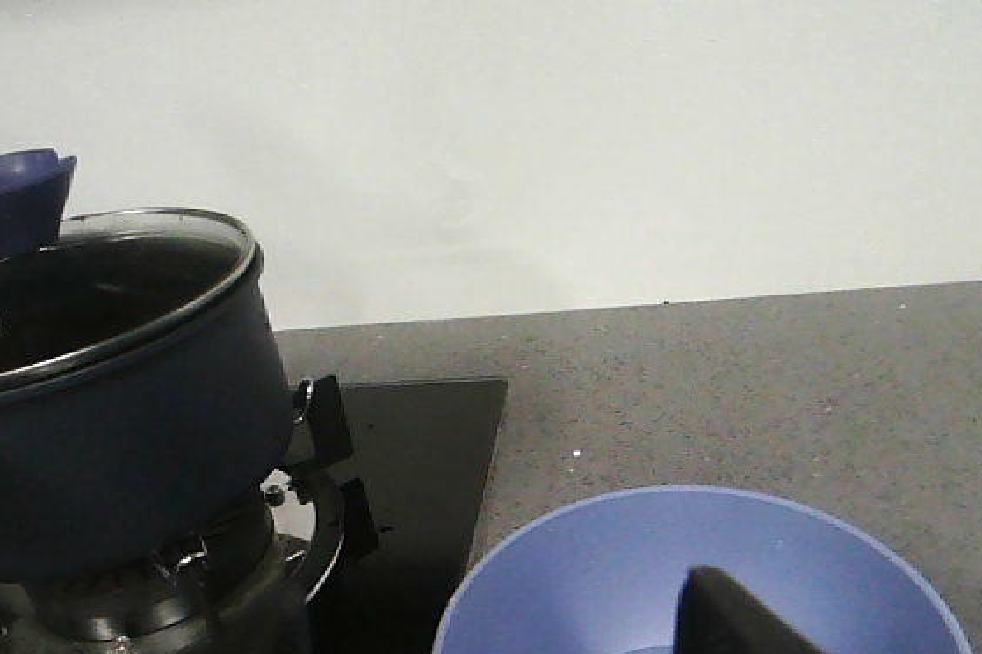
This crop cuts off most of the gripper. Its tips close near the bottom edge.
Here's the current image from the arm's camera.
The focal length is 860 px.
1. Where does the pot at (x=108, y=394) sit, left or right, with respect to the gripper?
Left.
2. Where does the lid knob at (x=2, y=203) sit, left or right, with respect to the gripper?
Left.
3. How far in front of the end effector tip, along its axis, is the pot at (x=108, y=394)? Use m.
0.181 m.
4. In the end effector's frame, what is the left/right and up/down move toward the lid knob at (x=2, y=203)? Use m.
Left by 0.182 m and up by 0.027 m.
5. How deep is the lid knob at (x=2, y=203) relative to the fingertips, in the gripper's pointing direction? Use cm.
23.6 cm.
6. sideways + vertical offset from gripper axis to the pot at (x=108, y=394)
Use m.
Left by 0.130 m and down by 0.030 m.
